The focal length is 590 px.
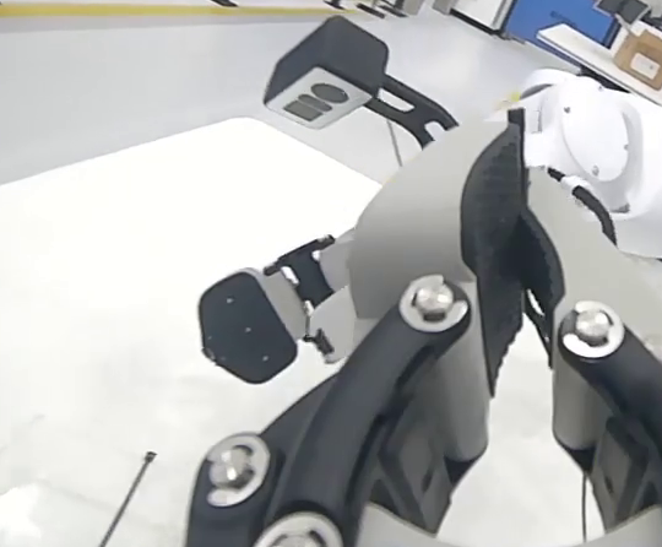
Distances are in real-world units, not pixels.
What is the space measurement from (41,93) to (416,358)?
7.086ft

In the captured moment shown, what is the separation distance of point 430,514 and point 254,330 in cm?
19.6

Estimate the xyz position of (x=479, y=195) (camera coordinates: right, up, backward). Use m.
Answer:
(0.026, 0.013, -0.103)

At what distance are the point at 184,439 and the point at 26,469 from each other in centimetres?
8.1

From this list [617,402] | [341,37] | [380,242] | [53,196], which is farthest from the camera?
[53,196]

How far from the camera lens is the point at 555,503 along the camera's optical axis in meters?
0.45

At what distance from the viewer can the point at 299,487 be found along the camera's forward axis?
0.243ft

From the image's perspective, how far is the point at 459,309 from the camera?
0.284 feet

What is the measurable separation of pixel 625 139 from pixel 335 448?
1.113 ft

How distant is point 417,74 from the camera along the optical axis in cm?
346.7

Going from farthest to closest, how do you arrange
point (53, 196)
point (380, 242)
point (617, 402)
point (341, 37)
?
point (53, 196)
point (341, 37)
point (380, 242)
point (617, 402)

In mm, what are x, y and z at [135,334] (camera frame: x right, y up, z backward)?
(-134, -40, -481)

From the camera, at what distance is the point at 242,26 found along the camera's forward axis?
10.421 feet

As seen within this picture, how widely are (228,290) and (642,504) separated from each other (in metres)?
0.23

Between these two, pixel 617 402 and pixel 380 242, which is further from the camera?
pixel 380 242

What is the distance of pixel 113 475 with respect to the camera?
1.292ft

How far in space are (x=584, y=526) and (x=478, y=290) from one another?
1.377ft

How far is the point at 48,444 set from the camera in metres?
0.40

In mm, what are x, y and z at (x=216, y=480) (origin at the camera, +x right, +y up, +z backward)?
(-13, -24, -81)

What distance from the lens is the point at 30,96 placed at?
194.7 cm

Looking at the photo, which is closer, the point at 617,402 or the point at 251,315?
the point at 617,402

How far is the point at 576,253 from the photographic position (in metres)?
0.10
